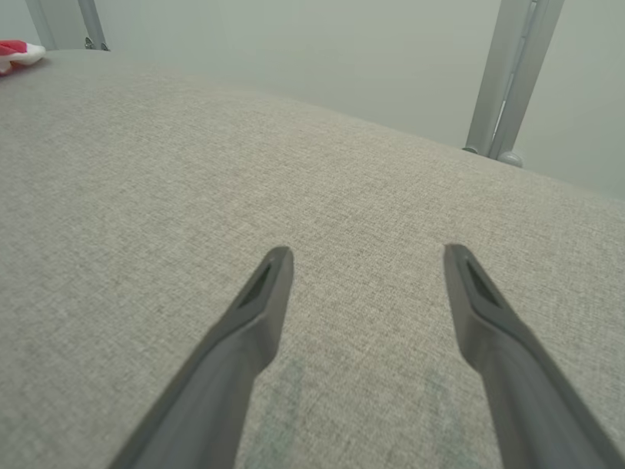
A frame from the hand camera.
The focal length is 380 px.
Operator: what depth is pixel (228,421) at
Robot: Depth: 71 mm.
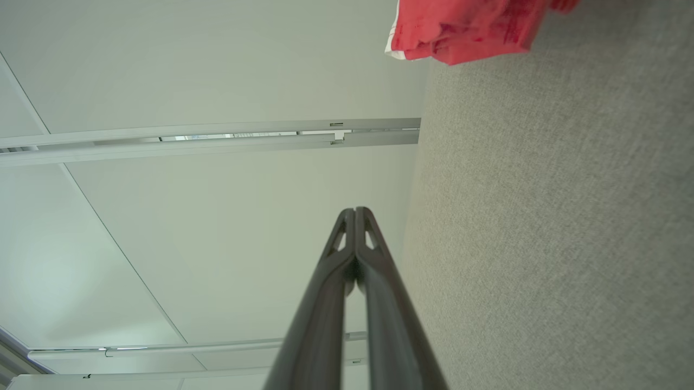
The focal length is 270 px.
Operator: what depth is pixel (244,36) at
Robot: Depth: 554 mm.
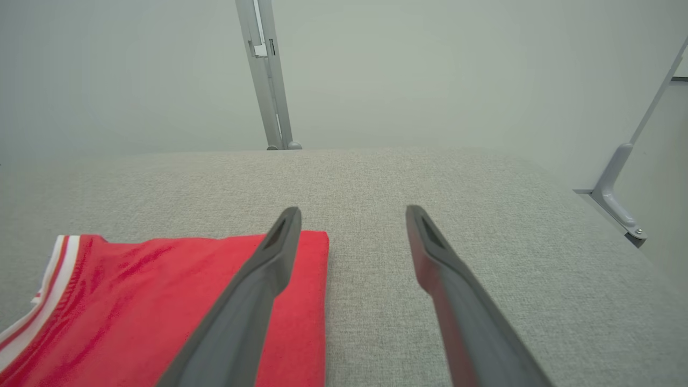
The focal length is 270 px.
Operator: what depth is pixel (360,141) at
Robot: Depth: 720 mm.
